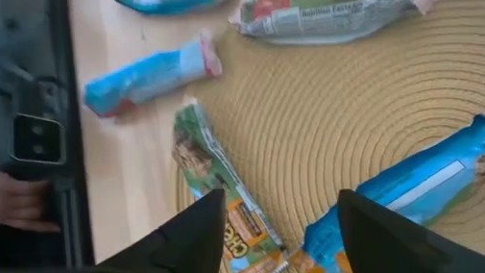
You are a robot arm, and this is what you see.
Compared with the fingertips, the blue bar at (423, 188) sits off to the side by 6.8 centimetres right.
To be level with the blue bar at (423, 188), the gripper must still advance 3.5 centimetres.
